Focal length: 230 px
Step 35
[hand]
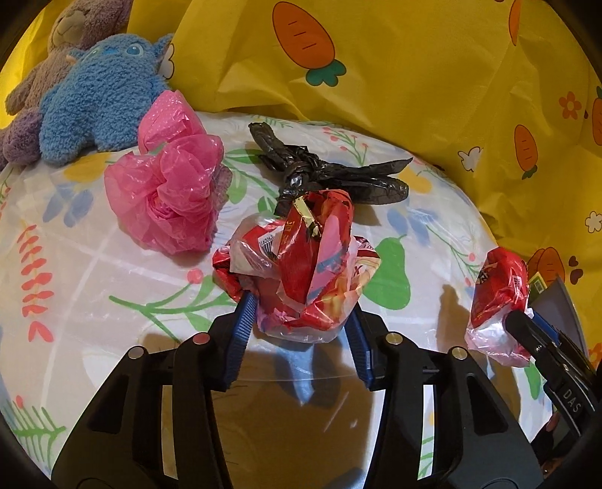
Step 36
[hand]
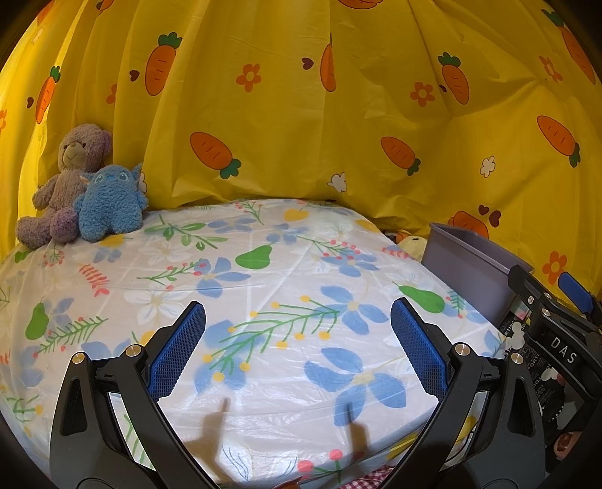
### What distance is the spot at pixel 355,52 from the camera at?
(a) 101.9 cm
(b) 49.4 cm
(b) 49.4 cm

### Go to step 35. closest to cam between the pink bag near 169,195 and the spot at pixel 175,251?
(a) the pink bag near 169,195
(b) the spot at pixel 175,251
(a) the pink bag near 169,195

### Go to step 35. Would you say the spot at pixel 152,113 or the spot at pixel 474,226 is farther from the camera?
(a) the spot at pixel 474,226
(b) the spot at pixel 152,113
(a) the spot at pixel 474,226

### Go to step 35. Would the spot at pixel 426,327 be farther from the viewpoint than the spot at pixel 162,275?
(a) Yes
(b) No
(a) Yes

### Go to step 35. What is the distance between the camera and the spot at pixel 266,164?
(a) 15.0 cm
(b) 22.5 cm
(b) 22.5 cm

